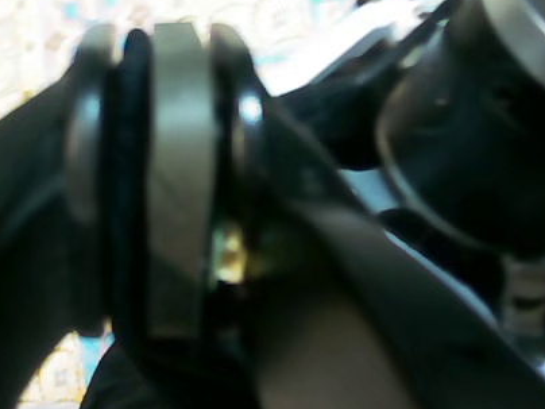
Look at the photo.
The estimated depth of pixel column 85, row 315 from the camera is 10.0 centimetres.
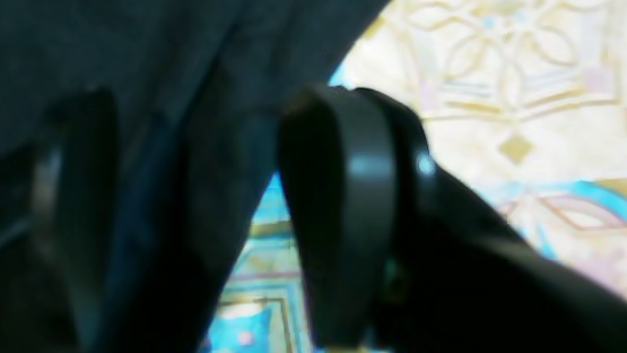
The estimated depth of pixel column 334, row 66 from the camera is 16.5 centimetres.
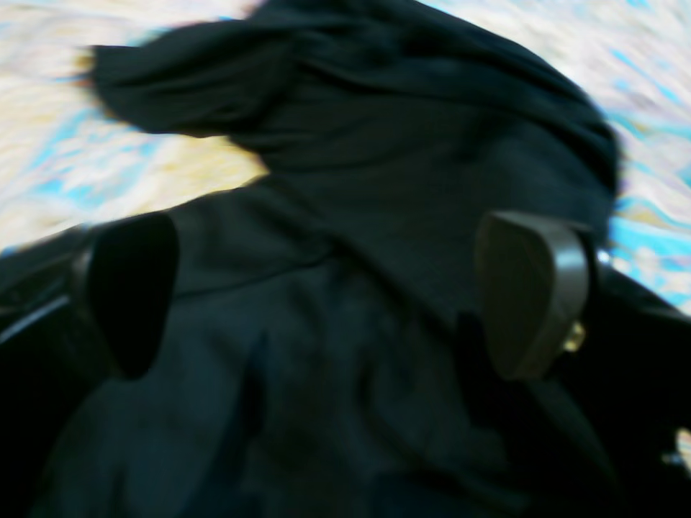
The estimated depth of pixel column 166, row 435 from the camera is 18.9 centimetres.
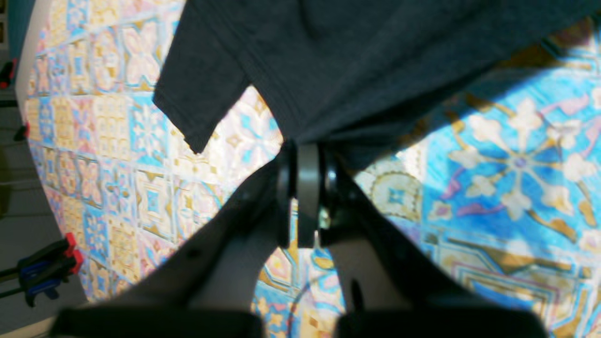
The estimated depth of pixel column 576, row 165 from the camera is 12.0 centimetres.
